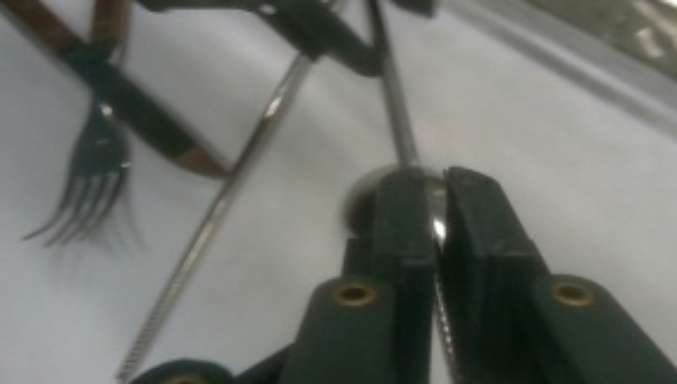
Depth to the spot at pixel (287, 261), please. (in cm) Roughly 18.3 centimeters
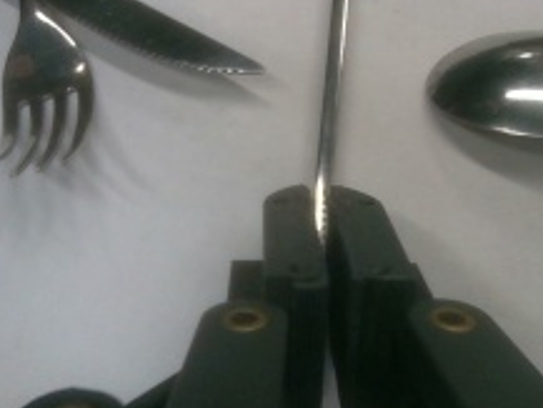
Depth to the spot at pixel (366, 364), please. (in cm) Roughly 7.5 centimeters
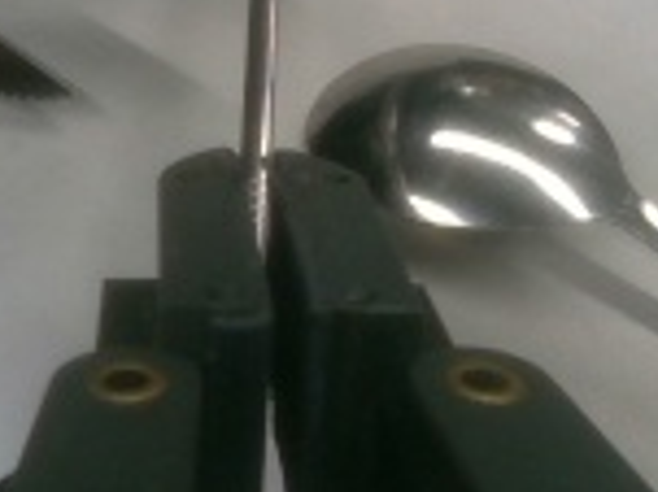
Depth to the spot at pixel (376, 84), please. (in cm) Roughly 16.6 centimeters
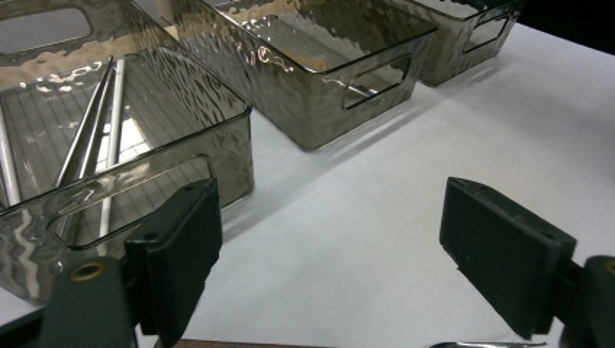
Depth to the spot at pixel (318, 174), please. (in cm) Roughly 25.8 centimeters
